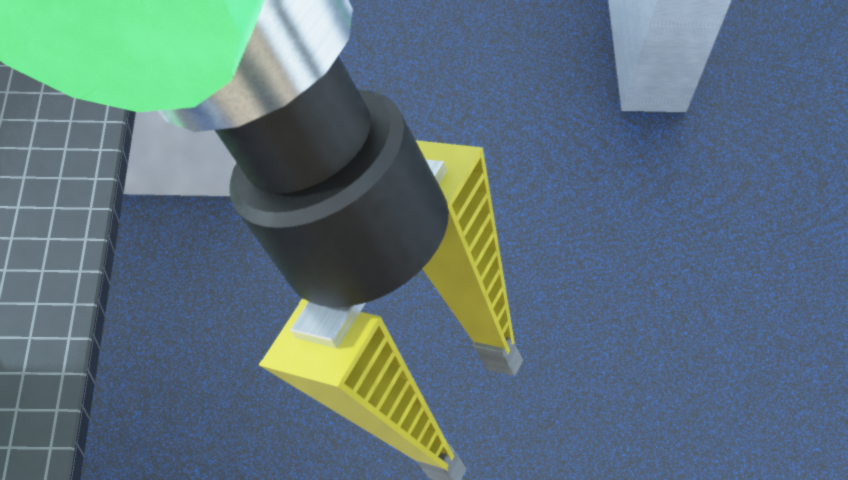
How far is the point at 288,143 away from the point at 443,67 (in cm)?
165.5

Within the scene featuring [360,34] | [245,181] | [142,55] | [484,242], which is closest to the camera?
[142,55]

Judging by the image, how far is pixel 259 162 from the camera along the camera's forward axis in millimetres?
380

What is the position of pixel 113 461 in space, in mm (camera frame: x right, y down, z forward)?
(-439, 313, 1611)

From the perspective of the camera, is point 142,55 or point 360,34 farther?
point 360,34

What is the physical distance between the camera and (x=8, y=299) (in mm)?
819

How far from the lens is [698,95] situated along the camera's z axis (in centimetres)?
199.8

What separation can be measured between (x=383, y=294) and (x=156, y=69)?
12.9 centimetres

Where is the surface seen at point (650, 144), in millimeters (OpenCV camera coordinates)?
(386, -163, 1938)

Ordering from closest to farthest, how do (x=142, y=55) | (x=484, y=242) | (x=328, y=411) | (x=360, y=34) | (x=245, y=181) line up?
1. (x=142, y=55)
2. (x=245, y=181)
3. (x=484, y=242)
4. (x=328, y=411)
5. (x=360, y=34)

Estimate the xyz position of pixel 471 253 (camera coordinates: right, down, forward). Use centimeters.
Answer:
(2.0, 0.6, 48.2)

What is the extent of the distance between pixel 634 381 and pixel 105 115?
1035 mm

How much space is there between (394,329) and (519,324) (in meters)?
0.19

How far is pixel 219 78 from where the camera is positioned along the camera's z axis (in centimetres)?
31.7

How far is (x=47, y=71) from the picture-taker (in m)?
0.34

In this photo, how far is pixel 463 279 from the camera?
48.8cm

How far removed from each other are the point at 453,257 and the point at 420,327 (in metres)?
1.27

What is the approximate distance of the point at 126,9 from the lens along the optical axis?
30.1 centimetres

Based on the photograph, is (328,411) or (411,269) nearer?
(411,269)

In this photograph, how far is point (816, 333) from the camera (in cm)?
176.8

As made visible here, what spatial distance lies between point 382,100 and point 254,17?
9.6cm

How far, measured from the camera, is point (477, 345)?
1.730 ft

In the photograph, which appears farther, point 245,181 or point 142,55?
point 245,181
